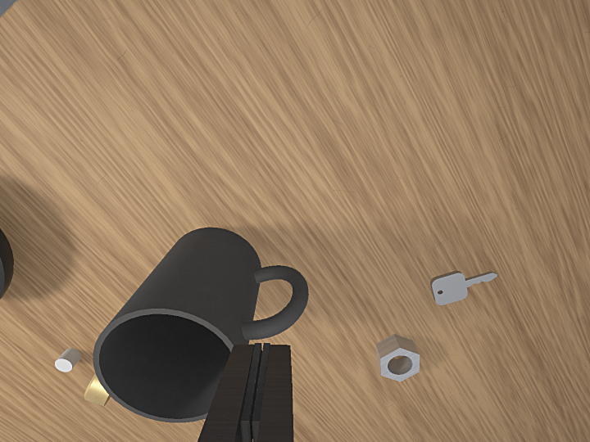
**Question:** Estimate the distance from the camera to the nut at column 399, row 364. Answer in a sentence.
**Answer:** From where the picture was taken, the nut at column 399, row 364 is about 28.0cm away.

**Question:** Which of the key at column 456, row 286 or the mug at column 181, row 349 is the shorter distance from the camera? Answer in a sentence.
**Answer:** Looking at the key at column 456, row 286 and the mug at column 181, row 349, the camera sits closer to the mug.

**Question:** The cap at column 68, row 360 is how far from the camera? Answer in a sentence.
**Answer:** Measured from the camera, the cap at column 68, row 360 is 27.1cm away.

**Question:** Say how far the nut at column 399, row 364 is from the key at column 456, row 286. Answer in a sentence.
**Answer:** Measured in 3D, the distance from the nut at column 399, row 364 to the key at column 456, row 286 is 8.6cm.

